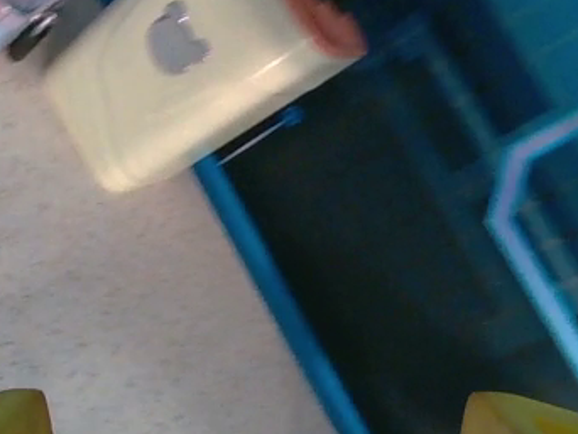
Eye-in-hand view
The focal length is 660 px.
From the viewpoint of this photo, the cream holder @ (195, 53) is seventeen inches away.
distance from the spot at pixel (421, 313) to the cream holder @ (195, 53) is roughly thirteen inches
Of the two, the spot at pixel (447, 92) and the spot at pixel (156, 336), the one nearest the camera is the spot at pixel (156, 336).
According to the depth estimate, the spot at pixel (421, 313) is twenty-five inches from the camera.
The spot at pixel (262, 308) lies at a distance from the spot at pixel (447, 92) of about ten inches.
